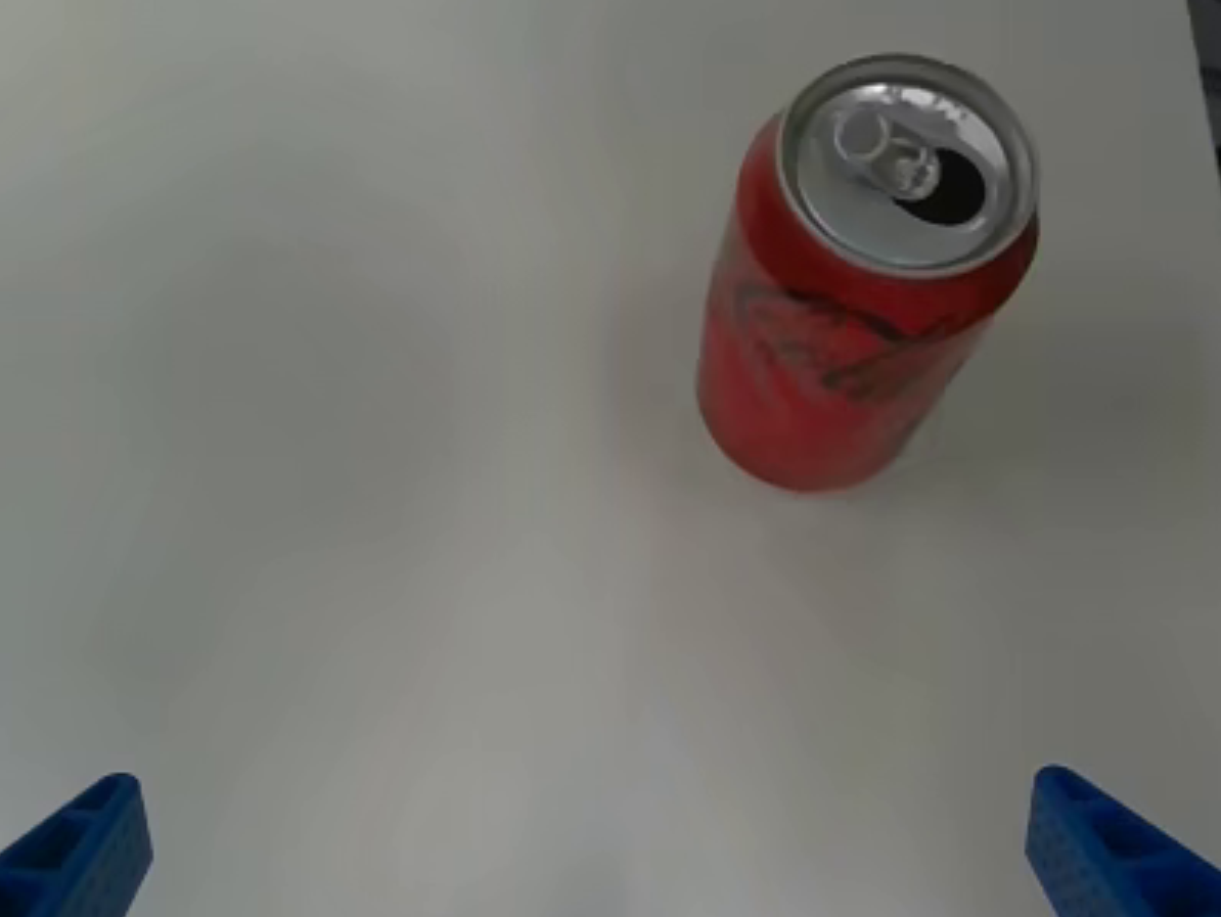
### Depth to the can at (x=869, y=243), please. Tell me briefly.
Seen from the camera, the can at (x=869, y=243) lies at a depth of 24.4 centimetres.

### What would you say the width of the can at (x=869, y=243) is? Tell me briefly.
The physical width of the can at (x=869, y=243) comes out to 6.2 centimetres.

